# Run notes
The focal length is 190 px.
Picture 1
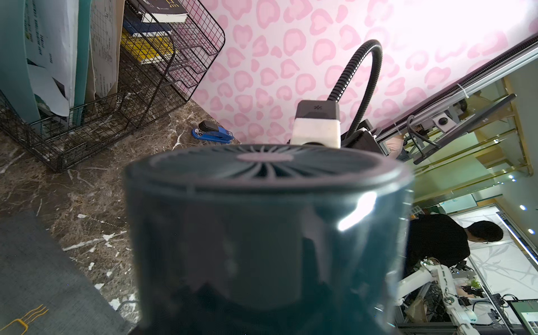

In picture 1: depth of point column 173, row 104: 61.4 centimeters
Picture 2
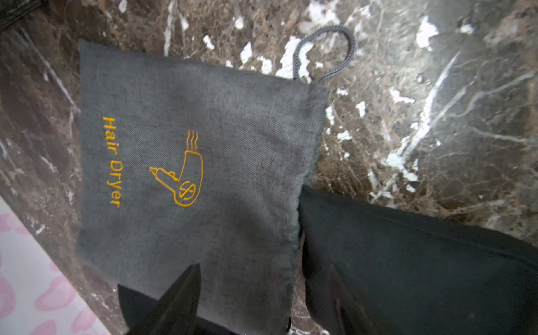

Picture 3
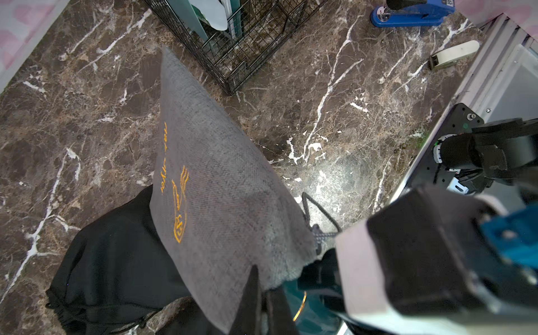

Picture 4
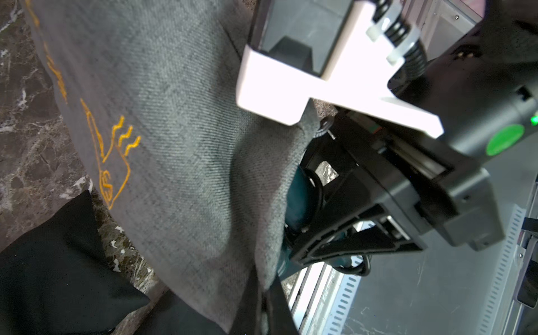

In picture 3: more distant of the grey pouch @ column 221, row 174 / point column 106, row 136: Point column 106, row 136
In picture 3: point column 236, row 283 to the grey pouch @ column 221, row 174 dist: 5.7 centimeters
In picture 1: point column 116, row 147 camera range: 43.7 centimeters
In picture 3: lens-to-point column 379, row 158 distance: 38.5 centimeters
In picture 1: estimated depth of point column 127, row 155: 44.6 centimeters
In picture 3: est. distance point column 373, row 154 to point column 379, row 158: 1.5 centimeters
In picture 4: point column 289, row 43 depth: 6.2 centimeters
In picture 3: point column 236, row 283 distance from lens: 9.5 centimeters
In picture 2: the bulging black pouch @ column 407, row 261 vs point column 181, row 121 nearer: The bulging black pouch @ column 407, row 261
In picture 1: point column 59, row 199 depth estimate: 33.3 centimeters
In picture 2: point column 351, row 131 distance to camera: 15.7 centimeters
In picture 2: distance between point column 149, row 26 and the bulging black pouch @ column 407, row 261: 26.0 centimeters
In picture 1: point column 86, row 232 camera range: 34.0 centimeters
